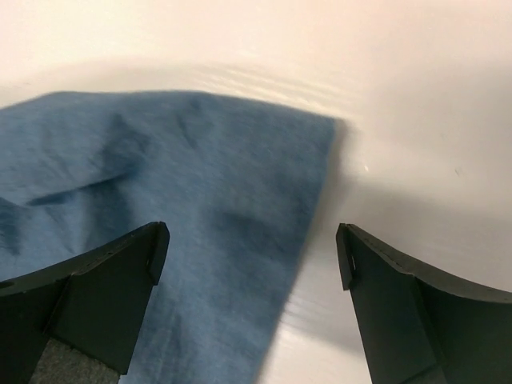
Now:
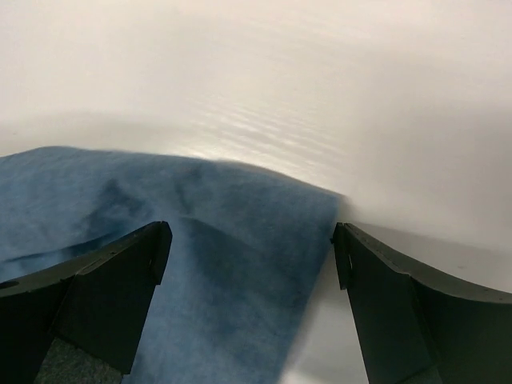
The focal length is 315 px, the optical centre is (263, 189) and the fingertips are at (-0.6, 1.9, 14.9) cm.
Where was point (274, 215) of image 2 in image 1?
[274, 139]
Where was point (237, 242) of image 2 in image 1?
[240, 169]
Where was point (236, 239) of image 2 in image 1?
[239, 166]
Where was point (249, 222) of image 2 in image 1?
[250, 148]
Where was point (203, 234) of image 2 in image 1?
[208, 164]
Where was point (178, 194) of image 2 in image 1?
[181, 128]
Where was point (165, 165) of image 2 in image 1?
[167, 97]
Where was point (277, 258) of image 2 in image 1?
[278, 180]
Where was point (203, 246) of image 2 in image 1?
[209, 176]
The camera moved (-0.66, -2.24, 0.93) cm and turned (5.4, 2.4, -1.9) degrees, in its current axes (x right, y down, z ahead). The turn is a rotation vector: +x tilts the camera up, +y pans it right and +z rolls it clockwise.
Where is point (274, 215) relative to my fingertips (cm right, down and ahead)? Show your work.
In image 1: (274, 139)
Lens distortion: small
With the camera's turn undone = (274, 139) rotated by (-5.4, -2.4, 1.9) degrees = (262, 169)
Shift in y = 169 − 215 = -46 px
Pixels from centre = 169 − 189 = -20 px
Depth = (focal length × move down − pixels from centre × move ahead) ÷ shift = (315 × (-2.24) − (-20) × 0.93) ÷ (-46) = (-705.6 − (-18.6)) ÷ (-46) = -687 ÷ (-46) = 14.9 cm
Right of the camera = (x − centre x) × depth ÷ focal length = (274 − 263) × 14.9 ÷ 315 = 0.5 cm
Down from the camera = (y − centre y) × depth ÷ focal length = (215 − 189) × 14.9 ÷ 315 = 1.2 cm
Offset = (right, down, depth) − fingertips = (0.5, 1.2, 14.9) − (-0.6, 1.9, 14.9) = (1.1, -0.7, 0.0) cm
Between the fingers? maybe
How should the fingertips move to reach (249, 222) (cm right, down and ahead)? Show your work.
In image 1: (250, 148)
Lens distortion: small
With the camera's turn undone = (250, 148) rotated by (-5.4, -2.4, 1.9) degrees = (238, 177)
Shift in y = 177 − 222 = -45 px
Pixels from centre = 177 − 189 = -12 px
Depth = (focal length × move down − pixels from centre × move ahead) ÷ shift = (315 × (-2.24) − (-12) × 0.93) ÷ (-45) = (-705.6 − (-11.16)) ÷ (-45) = -694.44 ÷ (-45) = 15.4 cm
Right of the camera = (x − centre x) × depth ÷ focal length = (249 − 263) × 15.4 ÷ 315 = -0.7 cm
Down from the camera = (y − centre y) × depth ÷ focal length = (222 − 189) × 15.4 ÷ 315 = 1.6 cm
Offset = (right, down, depth) − fingertips = (-0.7, 1.6, 15.4) − (-0.6, 1.9, 14.9) = (-0.1, -0.3, 0.5) cm
Between the fingers? maybe
